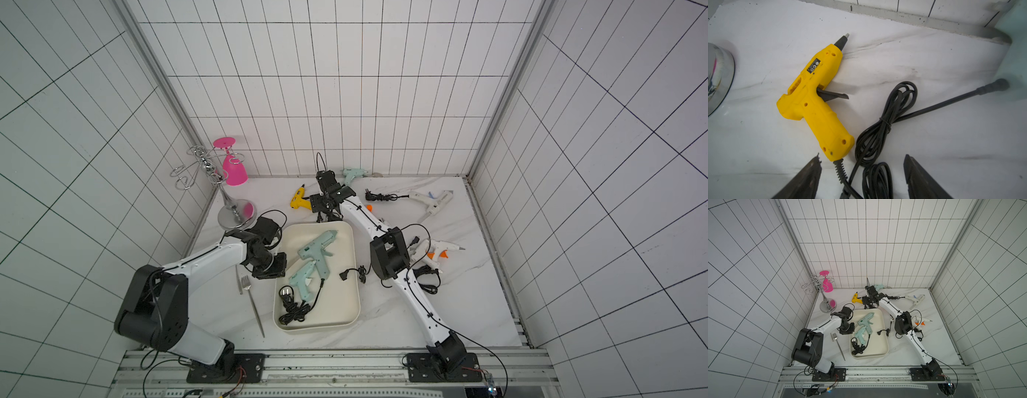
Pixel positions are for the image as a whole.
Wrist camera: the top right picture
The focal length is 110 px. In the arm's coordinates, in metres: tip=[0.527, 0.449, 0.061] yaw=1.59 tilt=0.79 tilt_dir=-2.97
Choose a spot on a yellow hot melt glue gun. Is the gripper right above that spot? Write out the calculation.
Yellow hot melt glue gun: pixel (815, 96)
Going straight down, the gripper lands at: (868, 157)
Gap right in the image ≈ -0.064 m
Gap up in the image ≈ 0.064 m
Image right, in the arm's axes = (cos(yaw), sin(yaw)) = (cos(1.59), sin(1.59)) = (-0.019, 1.000)
Image up, in the arm's axes = (-sin(yaw), cos(yaw)) = (-1.000, -0.019)
Move = gap right × image right + gap up × image up = -0.064 × (-0.019, 1.000) + 0.064 × (-1.000, -0.019) = (-0.063, -0.065) m
Goal = tip + move = (0.527, 0.449) + (-0.063, -0.065) = (0.464, 0.384) m
Length of the move = √((-0.063)² + (-0.065)²) = 0.091 m
Lined up (within 0.02 m)? 0.091 ≥ 0.02, so no
